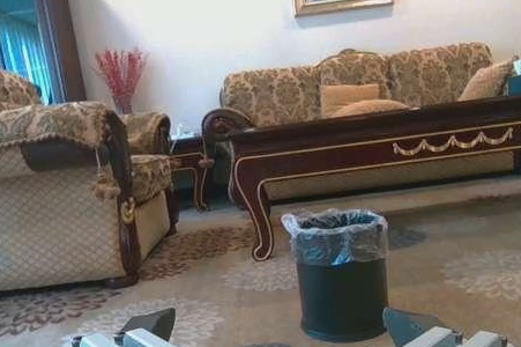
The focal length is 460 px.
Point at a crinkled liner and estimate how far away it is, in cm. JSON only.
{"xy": [334, 236], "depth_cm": 100.3}
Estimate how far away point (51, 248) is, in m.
1.617
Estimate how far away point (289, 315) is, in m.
1.243
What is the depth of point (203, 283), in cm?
161.4
